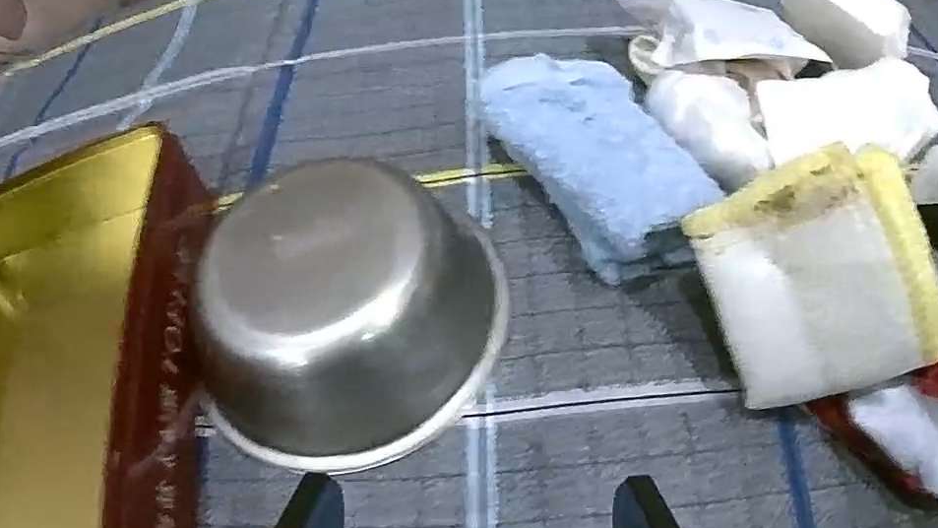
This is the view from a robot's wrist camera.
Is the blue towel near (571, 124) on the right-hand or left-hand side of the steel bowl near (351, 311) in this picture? Right
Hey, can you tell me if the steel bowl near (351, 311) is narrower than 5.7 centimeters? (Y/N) N
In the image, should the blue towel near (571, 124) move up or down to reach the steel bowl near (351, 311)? Down
